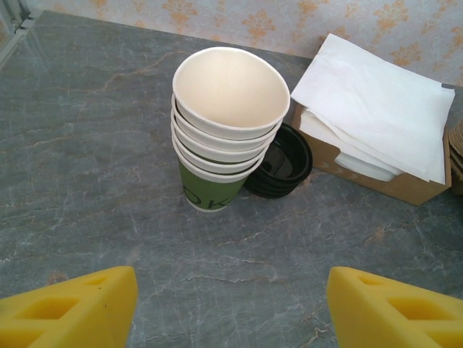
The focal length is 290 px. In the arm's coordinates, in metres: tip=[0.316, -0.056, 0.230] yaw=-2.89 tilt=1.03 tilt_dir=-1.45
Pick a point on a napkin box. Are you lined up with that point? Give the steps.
Napkin box: at (412, 190)
Spot straight below the gripper: (188, 328)
Gap right in the picture: about 0.282 m
Gap up in the picture: about 0.162 m
Picture right, in the arm's axes = (cos(yaw), sin(yaw)) = (cos(-2.89), sin(-2.89)) = (-0.969, -0.249)
Picture up, in the arm's axes = (-sin(yaw), cos(yaw)) = (0.249, -0.969)
Move = gap right * picture right + gap up * picture up = 0.282 * (-0.969, -0.249) + 0.162 * (0.249, -0.969) = (-0.233, -0.227) m
New position = tip + move = (0.316, -0.056) + (-0.233, -0.227) = (0.083, -0.283) m
Distance to move = sqrt((-0.233)^2 + (-0.227)^2) = 0.325 m
Lined up (within 0.02 m)? 0.325 >= 0.02, so no
